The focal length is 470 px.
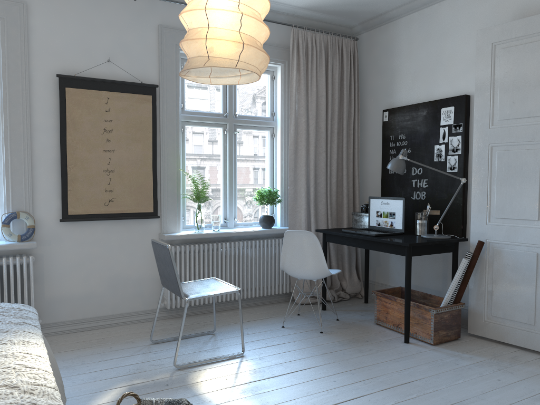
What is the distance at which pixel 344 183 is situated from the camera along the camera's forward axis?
15.4ft

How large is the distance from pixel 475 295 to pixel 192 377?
2228 millimetres

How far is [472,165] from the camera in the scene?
12.5ft

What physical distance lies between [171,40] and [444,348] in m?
3.31

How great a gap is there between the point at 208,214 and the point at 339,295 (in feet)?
5.14

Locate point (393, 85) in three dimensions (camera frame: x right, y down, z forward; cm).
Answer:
(120, -122, 452)

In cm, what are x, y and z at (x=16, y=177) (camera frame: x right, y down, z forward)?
(-190, -25, 349)

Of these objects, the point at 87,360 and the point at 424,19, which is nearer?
the point at 87,360

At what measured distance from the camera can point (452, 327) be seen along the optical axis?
11.6 ft

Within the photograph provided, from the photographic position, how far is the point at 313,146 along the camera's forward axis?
450 centimetres

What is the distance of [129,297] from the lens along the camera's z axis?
13.1 feet

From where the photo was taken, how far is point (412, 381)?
9.25 ft

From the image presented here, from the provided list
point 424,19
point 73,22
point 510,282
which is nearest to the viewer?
point 510,282

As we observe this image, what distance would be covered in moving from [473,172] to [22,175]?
3424 mm

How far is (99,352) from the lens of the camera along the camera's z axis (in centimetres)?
329

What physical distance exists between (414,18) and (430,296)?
2506mm

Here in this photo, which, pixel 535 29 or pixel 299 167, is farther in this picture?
pixel 299 167

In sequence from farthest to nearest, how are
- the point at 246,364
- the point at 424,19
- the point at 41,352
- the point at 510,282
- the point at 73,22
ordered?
the point at 424,19 → the point at 73,22 → the point at 510,282 → the point at 246,364 → the point at 41,352

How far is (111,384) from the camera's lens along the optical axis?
2774 mm

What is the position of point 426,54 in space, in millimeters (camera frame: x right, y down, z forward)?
(1394, -1396, 4170)

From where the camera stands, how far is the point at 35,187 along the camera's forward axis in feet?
11.7

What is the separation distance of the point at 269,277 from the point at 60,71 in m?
2.52

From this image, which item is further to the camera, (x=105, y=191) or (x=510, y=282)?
(x=105, y=191)
